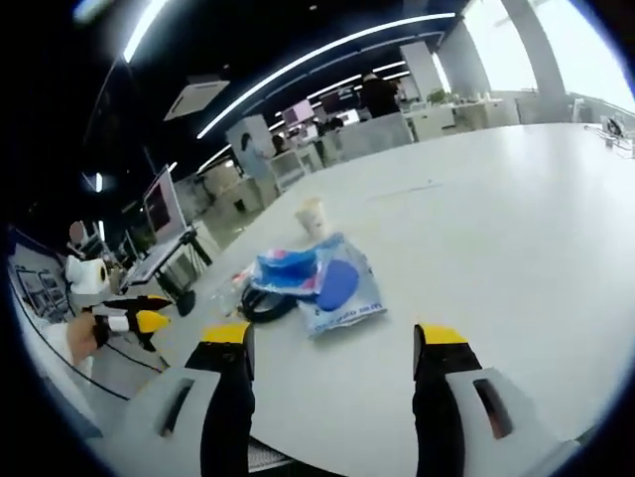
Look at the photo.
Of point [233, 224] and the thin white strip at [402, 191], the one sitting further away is point [233, 224].
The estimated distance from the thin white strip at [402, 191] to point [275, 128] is 5.521 metres.
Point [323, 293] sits 0.306 metres from the camera.
